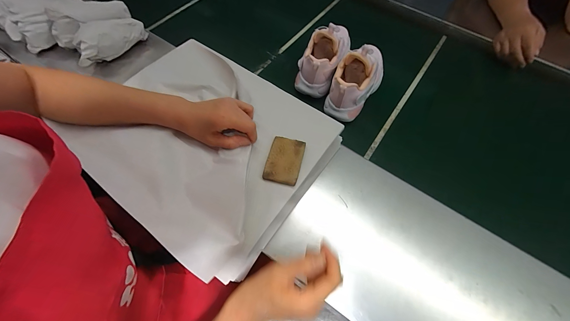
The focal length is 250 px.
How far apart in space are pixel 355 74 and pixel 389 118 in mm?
117

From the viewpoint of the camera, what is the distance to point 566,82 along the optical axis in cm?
58.1

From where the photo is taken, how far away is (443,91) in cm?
77.8

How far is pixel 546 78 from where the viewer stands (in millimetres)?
601

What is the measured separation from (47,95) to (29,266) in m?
0.292

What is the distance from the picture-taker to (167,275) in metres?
0.374

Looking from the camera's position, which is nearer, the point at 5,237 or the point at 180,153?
the point at 5,237

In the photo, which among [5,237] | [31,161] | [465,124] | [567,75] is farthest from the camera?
[465,124]

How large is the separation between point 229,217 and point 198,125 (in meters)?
0.137

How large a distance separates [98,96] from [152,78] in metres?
0.090

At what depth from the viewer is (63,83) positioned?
352mm

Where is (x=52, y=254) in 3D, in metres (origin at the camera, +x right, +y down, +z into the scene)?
(-0.172, 0.069, 0.184)

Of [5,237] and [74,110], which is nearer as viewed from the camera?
[5,237]

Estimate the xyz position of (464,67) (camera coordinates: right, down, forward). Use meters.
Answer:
(0.505, -0.261, 0.696)

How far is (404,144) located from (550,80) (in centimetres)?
41.3

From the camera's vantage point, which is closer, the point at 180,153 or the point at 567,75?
the point at 180,153

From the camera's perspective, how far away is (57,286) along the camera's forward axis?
7.07 inches

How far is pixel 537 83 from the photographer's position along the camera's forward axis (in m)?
0.616

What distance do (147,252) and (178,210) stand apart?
0.102 metres

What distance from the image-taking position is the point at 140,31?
56.3cm

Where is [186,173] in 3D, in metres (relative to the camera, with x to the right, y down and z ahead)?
(-0.140, 0.018, 0.352)

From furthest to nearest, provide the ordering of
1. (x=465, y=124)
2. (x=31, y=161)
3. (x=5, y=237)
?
(x=465, y=124) > (x=31, y=161) > (x=5, y=237)

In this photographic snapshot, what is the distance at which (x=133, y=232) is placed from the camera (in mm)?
353
